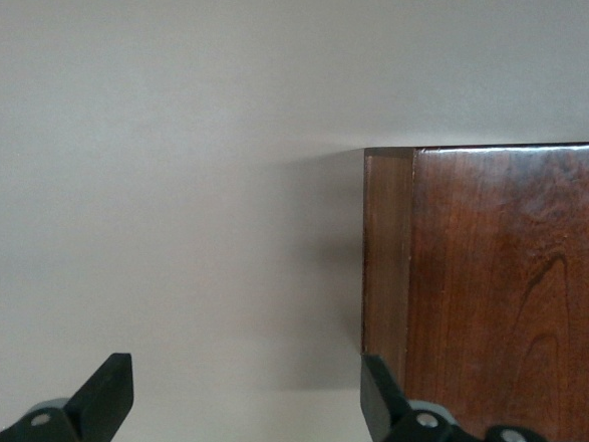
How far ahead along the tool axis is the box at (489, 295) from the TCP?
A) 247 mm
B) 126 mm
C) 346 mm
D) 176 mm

A

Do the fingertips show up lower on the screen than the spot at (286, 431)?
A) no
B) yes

A

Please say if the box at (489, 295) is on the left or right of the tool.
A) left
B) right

B

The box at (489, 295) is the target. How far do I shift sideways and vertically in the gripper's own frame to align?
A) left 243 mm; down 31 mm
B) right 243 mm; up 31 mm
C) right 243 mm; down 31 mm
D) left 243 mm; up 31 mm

C

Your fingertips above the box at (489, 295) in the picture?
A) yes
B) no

B

